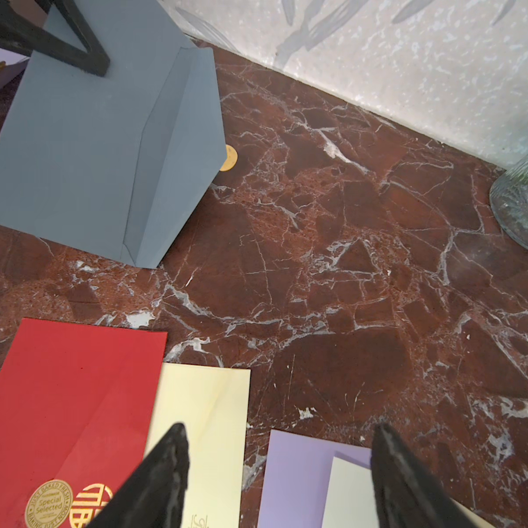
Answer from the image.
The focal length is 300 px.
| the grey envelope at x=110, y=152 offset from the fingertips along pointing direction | 185mm. |
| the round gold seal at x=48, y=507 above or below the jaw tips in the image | Below. |
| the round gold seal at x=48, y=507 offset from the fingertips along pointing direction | 42mm. |
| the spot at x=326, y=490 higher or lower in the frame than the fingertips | Lower. |
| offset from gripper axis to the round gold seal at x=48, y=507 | Left 148mm and down 126mm. |
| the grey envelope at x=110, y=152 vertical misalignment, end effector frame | Up 58mm. |
